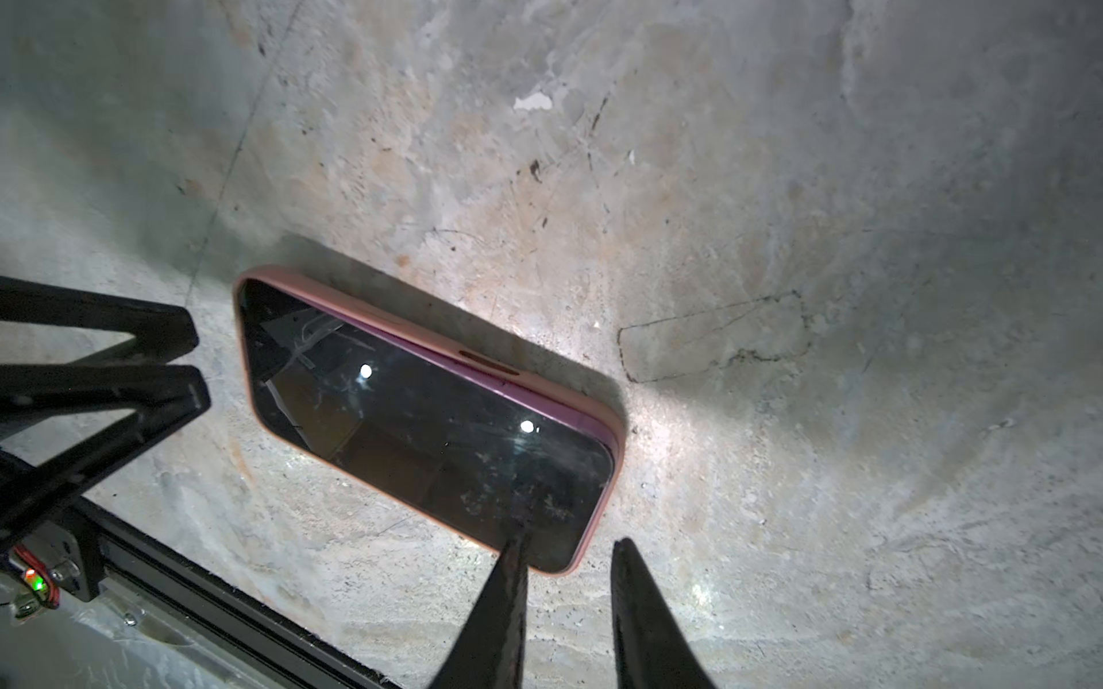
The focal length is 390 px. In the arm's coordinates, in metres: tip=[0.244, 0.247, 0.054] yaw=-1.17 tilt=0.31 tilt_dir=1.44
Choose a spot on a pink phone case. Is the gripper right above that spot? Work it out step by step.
Pink phone case: at (579, 412)
Going straight down, the gripper lands at: (592, 468)
Offset right in the image ≈ -0.005 m
Offset up in the image ≈ 0.016 m
Image right, in the arm's axes = (cos(yaw), sin(yaw)) = (cos(-1.17), sin(-1.17)) = (0.390, -0.921)
Image up, in the arm's axes = (-sin(yaw), cos(yaw)) = (0.921, 0.390)
Move = offset right × image right + offset up × image up = -0.005 × (0.390, -0.921) + 0.016 × (0.921, 0.390) = (0.013, 0.011) m
New position = tip + move = (0.244, 0.247) + (0.013, 0.011) = (0.257, 0.258) m
Distance to move = √(0.013² + 0.011²) = 0.017 m
Lined up (within 0.02 m)? 0.017 < 0.02, so yes
